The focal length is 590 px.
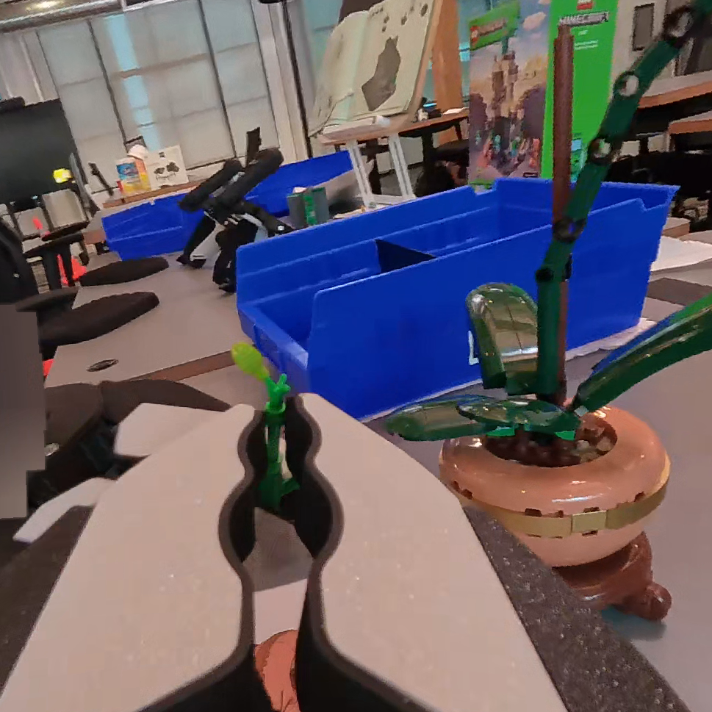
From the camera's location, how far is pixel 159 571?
0.075 m

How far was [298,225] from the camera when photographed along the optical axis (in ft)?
4.027

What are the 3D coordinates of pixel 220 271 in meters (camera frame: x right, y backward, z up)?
(-0.202, -0.867, 0.117)

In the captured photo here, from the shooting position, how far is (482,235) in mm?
654

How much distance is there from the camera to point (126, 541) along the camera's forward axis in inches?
3.16

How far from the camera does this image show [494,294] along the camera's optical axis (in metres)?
0.302

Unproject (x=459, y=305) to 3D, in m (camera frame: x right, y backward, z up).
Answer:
(0.067, -0.428, 0.031)

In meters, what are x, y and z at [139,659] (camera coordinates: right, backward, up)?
(-0.026, -0.062, -0.036)

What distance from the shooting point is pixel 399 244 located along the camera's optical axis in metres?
0.616

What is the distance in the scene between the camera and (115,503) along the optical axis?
0.088 metres

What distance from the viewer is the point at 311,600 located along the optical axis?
0.074 meters

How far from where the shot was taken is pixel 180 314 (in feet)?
2.601
